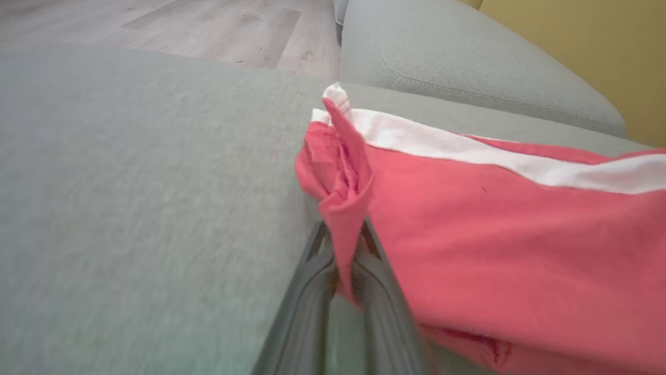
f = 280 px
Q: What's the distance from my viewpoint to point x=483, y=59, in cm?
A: 53.0 cm.
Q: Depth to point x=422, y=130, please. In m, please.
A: 0.188 m.
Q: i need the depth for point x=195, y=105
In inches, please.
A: 8.2 in.
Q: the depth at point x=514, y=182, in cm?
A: 16.1 cm.
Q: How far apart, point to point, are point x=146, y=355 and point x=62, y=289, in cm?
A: 4.4 cm.
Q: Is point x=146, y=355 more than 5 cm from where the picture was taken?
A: Yes.
